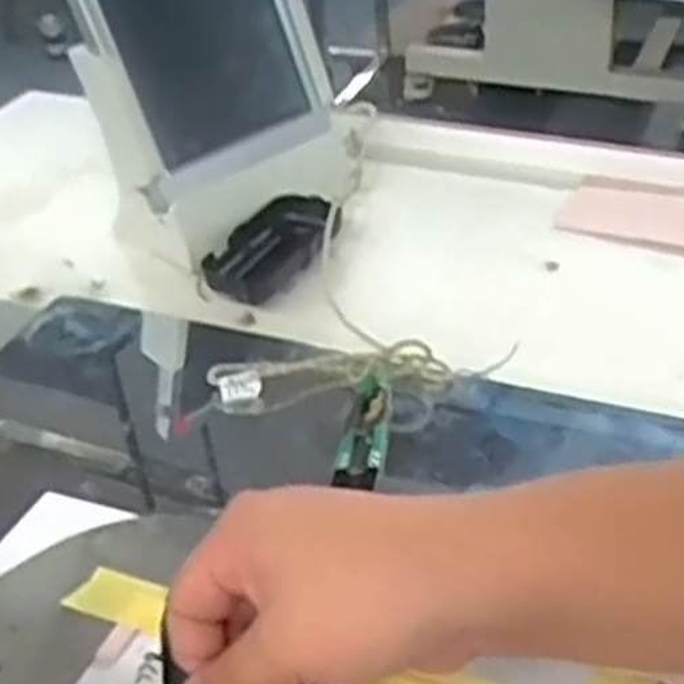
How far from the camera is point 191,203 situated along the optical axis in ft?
2.23

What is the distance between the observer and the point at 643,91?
2.63 meters

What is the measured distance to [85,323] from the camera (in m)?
0.63

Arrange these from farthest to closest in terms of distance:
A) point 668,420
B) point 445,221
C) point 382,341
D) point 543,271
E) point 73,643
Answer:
1. point 445,221
2. point 543,271
3. point 382,341
4. point 668,420
5. point 73,643

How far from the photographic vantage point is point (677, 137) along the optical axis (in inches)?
104.50

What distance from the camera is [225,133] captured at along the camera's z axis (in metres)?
0.74

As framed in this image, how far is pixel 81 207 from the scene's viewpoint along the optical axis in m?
0.79

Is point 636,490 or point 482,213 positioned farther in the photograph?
point 482,213

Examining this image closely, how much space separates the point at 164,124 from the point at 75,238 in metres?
0.11

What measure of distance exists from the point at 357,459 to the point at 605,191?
34.8 centimetres

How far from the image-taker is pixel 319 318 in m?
0.63

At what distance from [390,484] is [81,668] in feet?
0.54

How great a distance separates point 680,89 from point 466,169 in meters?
2.08

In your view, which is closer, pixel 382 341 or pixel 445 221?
pixel 382 341

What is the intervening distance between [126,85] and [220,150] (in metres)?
0.08

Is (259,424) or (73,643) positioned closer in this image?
(73,643)

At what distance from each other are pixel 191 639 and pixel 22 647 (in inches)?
3.65

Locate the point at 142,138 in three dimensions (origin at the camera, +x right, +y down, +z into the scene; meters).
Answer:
(-0.122, -0.125, 0.672)

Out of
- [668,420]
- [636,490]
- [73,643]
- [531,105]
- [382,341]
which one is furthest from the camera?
[531,105]

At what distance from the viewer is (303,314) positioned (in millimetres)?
641

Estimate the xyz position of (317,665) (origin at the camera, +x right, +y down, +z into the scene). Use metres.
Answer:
(-0.008, 0.109, 0.346)

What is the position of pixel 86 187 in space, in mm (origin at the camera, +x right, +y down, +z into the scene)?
(-189, -114, 807)

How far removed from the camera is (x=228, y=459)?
1.831 ft
